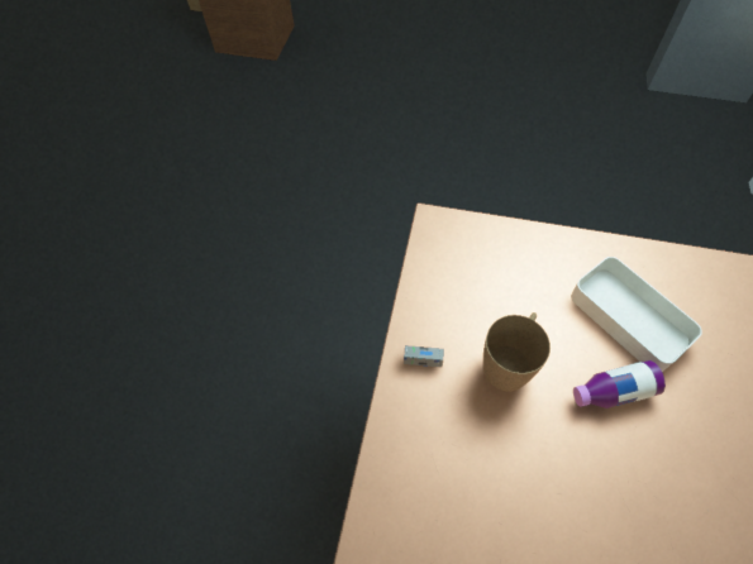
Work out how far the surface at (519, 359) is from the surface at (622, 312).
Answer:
0.207 m
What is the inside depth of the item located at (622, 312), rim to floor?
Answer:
0.040 m
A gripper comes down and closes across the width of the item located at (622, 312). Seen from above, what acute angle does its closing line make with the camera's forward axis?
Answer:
52°
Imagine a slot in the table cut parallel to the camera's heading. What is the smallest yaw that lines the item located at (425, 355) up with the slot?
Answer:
81°
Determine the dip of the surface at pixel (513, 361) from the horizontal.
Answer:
0°
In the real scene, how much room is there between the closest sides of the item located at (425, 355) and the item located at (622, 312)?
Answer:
0.252 m
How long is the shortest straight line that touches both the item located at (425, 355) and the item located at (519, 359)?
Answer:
0.060 m
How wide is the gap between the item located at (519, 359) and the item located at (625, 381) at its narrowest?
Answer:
0.060 m
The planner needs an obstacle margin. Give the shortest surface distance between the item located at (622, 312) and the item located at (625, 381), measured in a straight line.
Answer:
0.010 m
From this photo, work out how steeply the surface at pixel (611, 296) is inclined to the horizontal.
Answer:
0°
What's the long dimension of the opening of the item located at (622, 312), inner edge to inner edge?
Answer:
0.188 m
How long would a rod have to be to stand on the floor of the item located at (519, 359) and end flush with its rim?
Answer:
0.094 m
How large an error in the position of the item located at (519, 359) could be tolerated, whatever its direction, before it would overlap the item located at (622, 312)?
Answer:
0.105 m
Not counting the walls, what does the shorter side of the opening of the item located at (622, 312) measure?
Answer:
0.097 m
